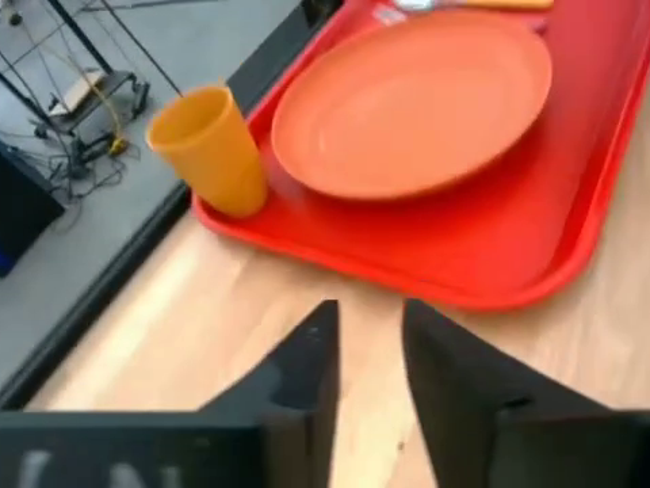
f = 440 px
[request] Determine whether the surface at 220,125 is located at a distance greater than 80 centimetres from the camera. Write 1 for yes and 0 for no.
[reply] 0
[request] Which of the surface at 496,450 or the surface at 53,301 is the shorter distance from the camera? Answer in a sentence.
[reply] Of the surface at 496,450 and the surface at 53,301, nearest the camera position is the surface at 496,450.
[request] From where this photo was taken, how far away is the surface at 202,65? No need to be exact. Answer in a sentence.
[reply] In this image, the depth of the surface at 202,65 is roughly 263 centimetres.
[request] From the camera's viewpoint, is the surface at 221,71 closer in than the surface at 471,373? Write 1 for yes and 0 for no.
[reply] 0
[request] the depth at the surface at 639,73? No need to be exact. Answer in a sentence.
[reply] The surface at 639,73 has a depth from the camera of 36 centimetres.
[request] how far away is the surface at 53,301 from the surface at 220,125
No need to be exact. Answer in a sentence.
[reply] The vector from the surface at 220,125 to the surface at 53,301 has a length of 184 centimetres.
